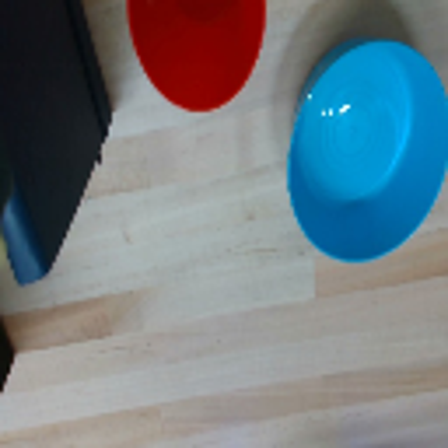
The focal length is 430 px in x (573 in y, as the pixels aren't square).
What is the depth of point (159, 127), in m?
0.328
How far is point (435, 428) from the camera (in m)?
0.454
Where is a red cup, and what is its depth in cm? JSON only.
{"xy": [197, 54], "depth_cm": 25.5}
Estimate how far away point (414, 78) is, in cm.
30.8
